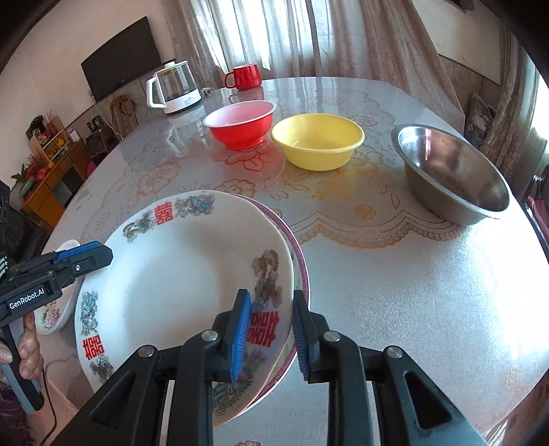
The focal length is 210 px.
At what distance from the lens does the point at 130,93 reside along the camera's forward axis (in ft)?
4.628

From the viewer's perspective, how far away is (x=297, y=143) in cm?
27.4

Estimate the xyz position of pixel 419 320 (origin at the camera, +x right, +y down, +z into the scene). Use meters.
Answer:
(0.118, 0.064, 0.126)

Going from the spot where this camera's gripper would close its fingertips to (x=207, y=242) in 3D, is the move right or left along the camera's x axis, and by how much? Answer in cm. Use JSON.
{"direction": "left", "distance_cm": 5.6}

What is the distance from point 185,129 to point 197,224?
0.365 metres

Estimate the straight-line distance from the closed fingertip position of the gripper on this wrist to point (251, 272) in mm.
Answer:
28

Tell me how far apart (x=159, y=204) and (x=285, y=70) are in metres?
1.785

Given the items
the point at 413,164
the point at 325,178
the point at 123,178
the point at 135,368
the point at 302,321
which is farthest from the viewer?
the point at 123,178

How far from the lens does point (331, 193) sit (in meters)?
0.217

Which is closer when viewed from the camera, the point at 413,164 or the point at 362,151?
the point at 413,164

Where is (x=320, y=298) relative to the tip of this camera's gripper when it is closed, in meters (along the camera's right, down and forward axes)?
(0.038, 0.009, 0.024)

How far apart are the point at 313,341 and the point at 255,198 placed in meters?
0.181

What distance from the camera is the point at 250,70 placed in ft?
1.674

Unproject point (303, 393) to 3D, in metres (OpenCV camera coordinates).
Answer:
(0.023, 0.104, 0.113)

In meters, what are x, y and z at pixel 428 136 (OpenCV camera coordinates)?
(0.206, -0.134, 0.191)

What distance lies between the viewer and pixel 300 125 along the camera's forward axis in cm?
26.4

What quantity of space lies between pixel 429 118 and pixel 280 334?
0.561 meters

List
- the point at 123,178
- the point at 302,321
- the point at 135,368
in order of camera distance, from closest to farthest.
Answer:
the point at 135,368 < the point at 302,321 < the point at 123,178

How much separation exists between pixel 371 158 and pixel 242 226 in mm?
207

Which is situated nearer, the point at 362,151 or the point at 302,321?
the point at 302,321

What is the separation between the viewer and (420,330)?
0.397ft

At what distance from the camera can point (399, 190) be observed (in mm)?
207

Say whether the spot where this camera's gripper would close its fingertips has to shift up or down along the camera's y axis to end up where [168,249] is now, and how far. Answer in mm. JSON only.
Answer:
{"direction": "up", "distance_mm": 27}

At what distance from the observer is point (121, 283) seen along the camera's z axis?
0.163 m

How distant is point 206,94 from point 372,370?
0.835 meters

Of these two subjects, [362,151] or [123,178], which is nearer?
[362,151]

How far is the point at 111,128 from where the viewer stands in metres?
1.632
